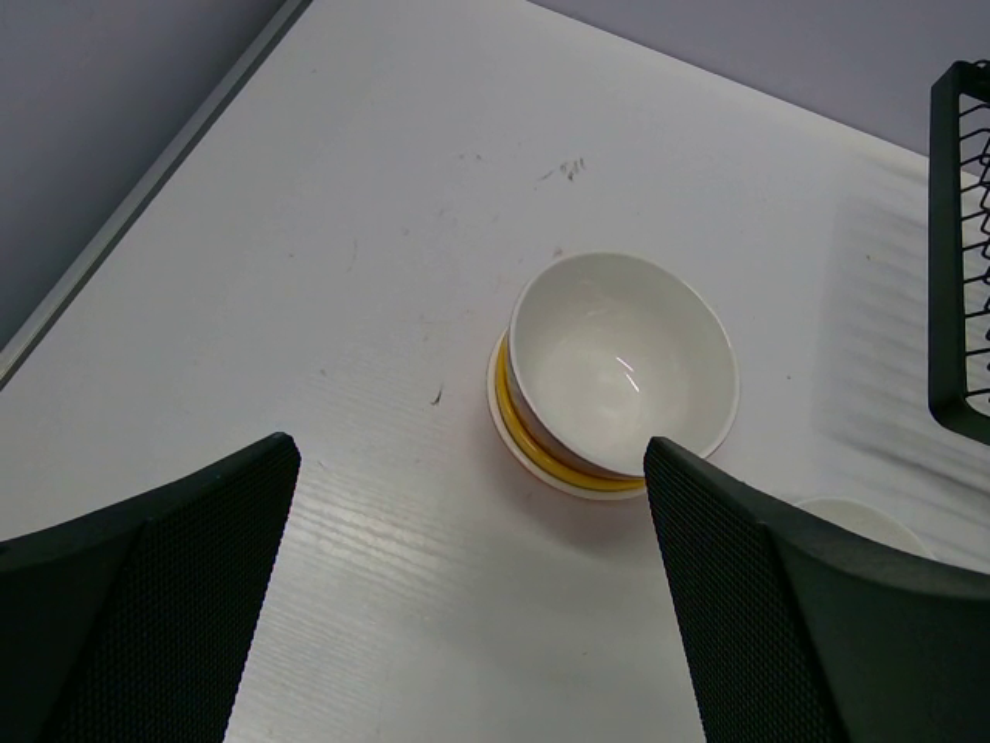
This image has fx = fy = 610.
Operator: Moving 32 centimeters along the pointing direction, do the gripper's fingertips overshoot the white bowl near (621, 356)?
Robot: Yes.
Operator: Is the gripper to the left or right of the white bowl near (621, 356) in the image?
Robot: Left.
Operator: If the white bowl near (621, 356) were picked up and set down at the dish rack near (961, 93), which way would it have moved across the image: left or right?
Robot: Right.
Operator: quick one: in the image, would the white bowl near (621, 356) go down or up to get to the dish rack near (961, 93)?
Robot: Up.
